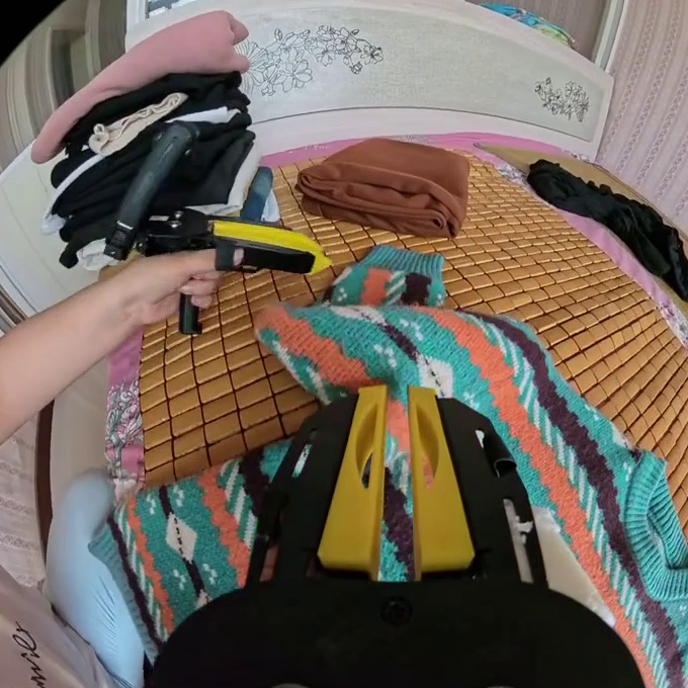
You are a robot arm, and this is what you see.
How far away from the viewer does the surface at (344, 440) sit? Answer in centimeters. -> 8.9 cm
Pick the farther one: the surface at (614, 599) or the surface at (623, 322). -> the surface at (623, 322)
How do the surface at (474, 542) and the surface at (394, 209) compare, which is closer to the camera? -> the surface at (474, 542)
